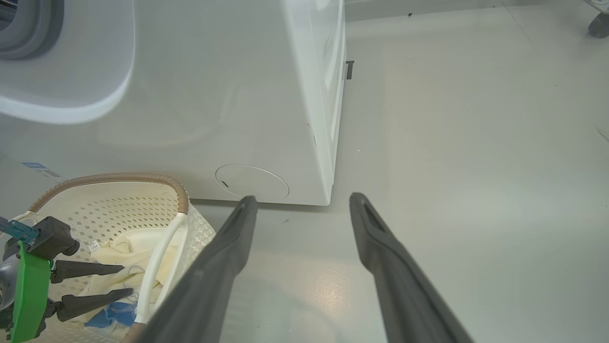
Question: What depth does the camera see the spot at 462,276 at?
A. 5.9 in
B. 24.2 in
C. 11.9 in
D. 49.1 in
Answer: C.

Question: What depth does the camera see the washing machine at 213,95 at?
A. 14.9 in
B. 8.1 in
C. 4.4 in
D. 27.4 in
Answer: B.

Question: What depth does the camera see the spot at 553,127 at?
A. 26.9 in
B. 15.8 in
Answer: B.

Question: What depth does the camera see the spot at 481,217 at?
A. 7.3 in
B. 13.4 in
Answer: B.

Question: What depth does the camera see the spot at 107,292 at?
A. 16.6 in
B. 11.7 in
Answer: B.

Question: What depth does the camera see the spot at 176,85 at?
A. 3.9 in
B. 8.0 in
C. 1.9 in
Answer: B.

